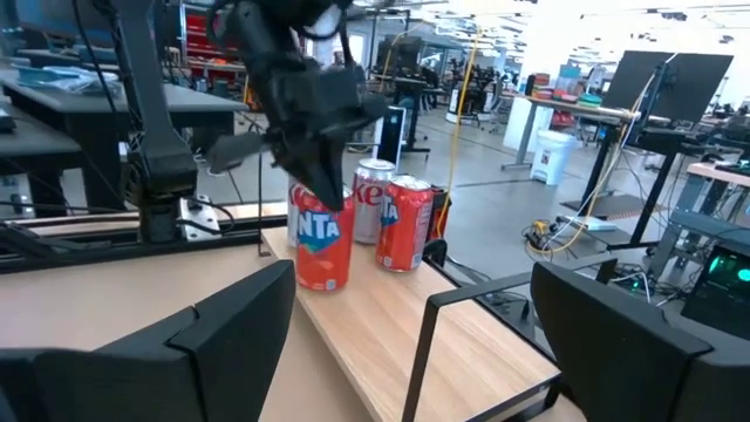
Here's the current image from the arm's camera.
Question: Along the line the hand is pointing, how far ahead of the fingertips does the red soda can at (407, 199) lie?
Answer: about 35.8 centimetres

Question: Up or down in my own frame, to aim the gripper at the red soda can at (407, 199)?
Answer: down

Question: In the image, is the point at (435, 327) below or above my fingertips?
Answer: below

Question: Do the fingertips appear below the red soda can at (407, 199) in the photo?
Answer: yes

